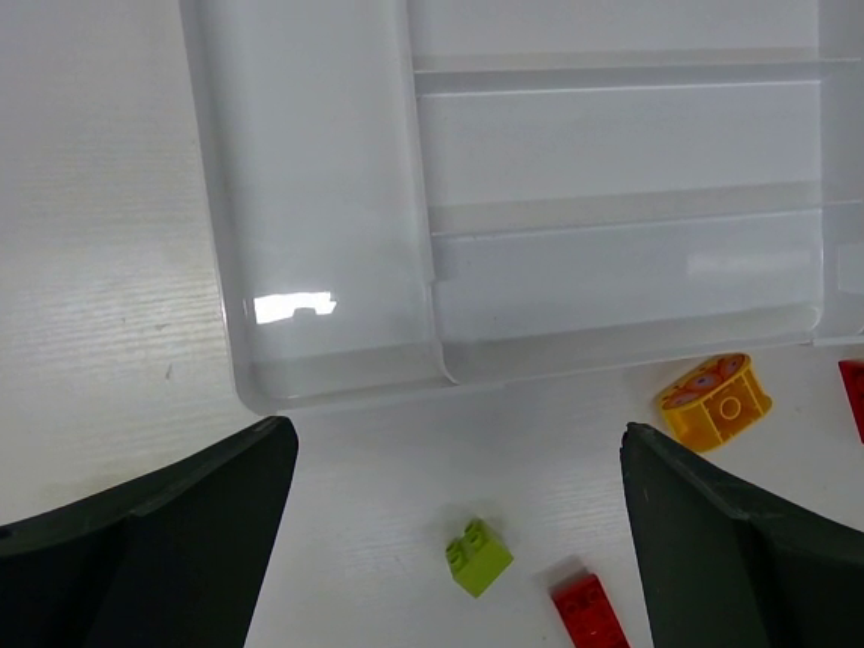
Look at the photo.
Euclidean distance, fingertips → the white tray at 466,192 (inches)? Just the number. Answer: 8.6
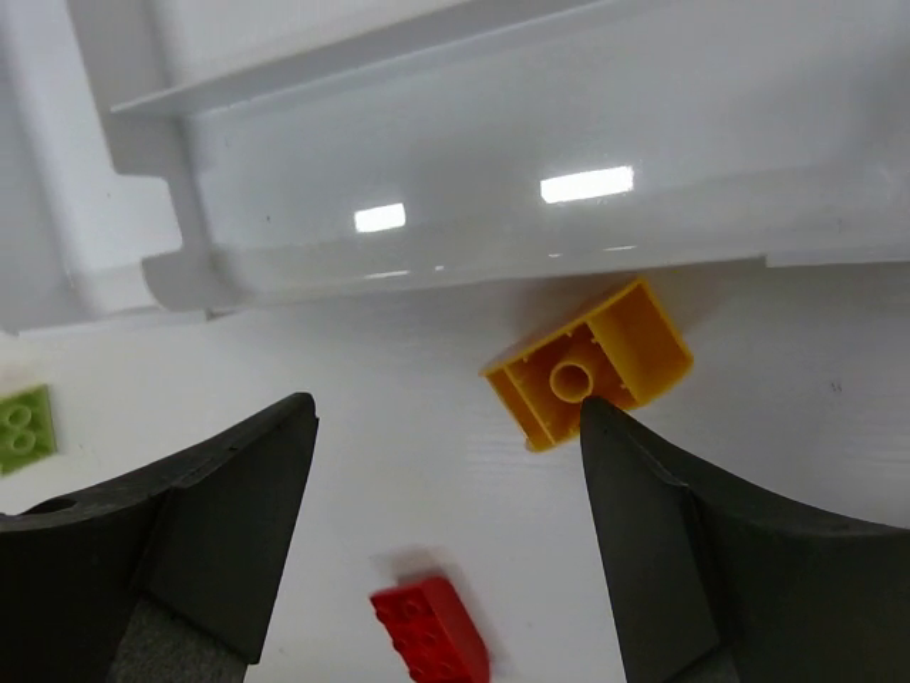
Euclidean distance, fingertips → the orange lego (inches)? Just the number. Answer: 2.1
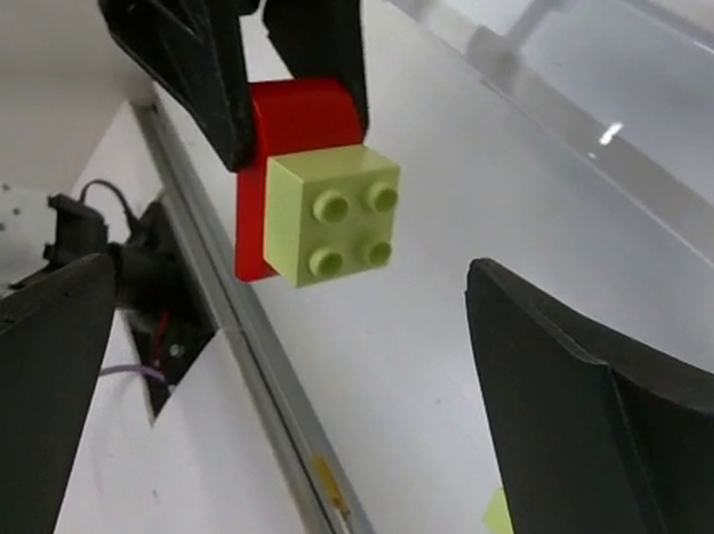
Euclidean distance, fingertips → the lime green brick at 330,198 (inches)? Just the number. Answer: 1.0
